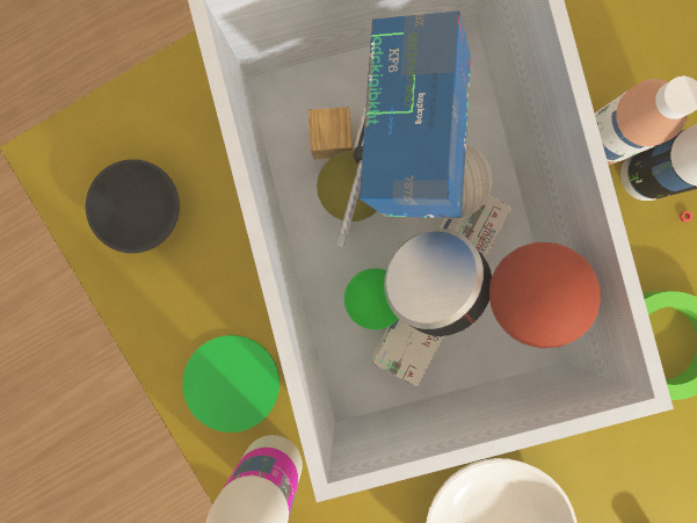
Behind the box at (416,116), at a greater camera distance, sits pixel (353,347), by 18.4 centimetres.
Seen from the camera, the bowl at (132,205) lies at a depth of 56.4 centimetres.
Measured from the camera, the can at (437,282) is 44.1 centimetres away.
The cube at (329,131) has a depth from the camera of 52.6 centimetres.
